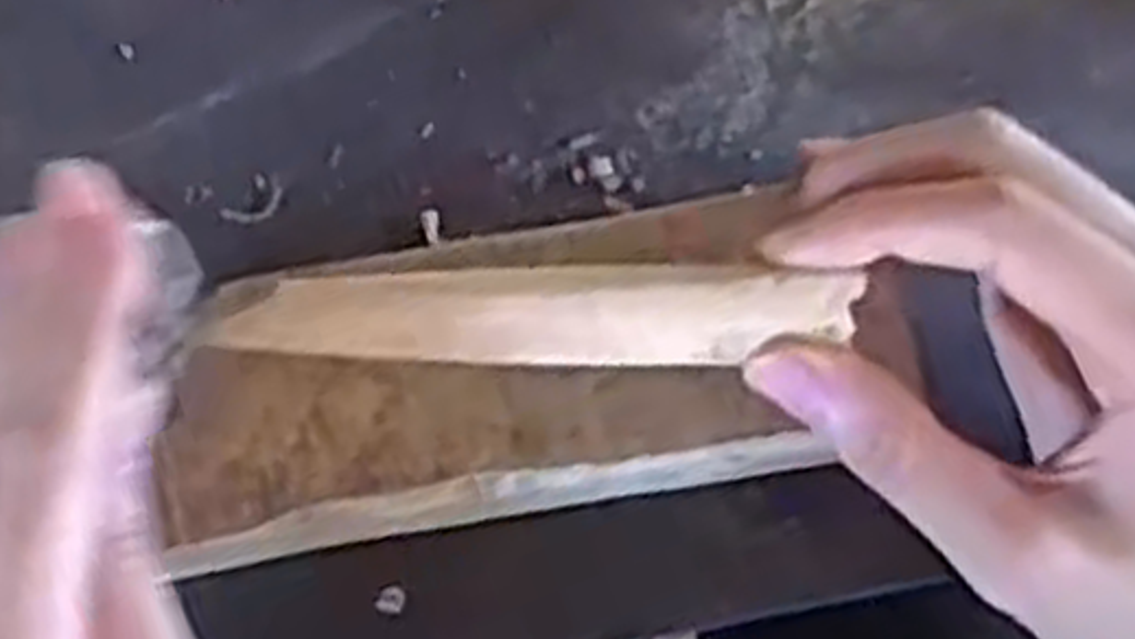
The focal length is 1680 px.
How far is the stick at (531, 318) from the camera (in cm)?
33.1
